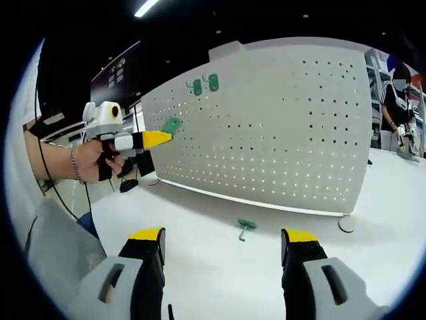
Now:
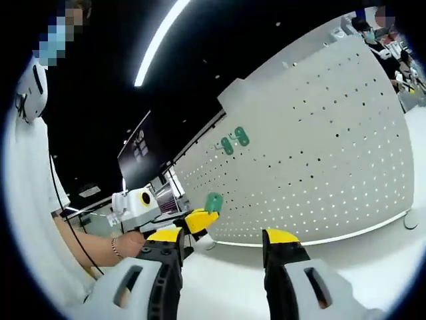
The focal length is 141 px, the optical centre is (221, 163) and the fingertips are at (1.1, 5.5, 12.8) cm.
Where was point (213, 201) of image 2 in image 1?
[171, 124]
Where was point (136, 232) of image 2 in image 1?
[96, 141]
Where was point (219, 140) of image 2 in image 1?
[192, 80]
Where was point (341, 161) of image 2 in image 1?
[305, 148]
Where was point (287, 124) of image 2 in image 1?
[263, 95]
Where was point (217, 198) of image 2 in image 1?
[175, 122]
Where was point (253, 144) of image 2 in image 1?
[222, 94]
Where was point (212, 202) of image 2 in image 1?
[169, 125]
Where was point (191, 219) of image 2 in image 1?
[147, 134]
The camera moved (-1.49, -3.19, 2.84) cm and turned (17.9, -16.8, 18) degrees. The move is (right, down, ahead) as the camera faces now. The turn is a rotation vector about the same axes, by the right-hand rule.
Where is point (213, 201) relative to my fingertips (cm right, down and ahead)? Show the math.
In image 1: (171, 124)
Lens distortion: too large to triangulate
Depth ≈ 20.7 cm
Right of the camera = (x − centre x) × depth ÷ focal length = (213 − 221) × 20.7 ÷ 141 = -1.2 cm
Down from the camera = (y − centre y) × depth ÷ focal length = (201 − 163) × 20.7 ÷ 141 = 5.6 cm
From the fingertips = (right, down, depth) − fingertips = (-1.2, 5.6, 20.7) − (1.1, 5.5, 12.8) = (-2.3, 0.1, 7.9) cm
Between the fingers? no
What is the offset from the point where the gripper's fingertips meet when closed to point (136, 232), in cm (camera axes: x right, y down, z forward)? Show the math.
In image 1: (96, 141)
Lens distortion: too large to triangulate
Depth ≈ 18.8 cm
Right of the camera ≈ -14.5 cm
Down from the camera ≈ 11.7 cm
From the fingertips = (right, down, depth) − fingertips = (-14.5, 11.7, 18.8) − (1.1, 5.5, 12.8) = (-15.6, 6.2, 6.0) cm
Between the fingers? no
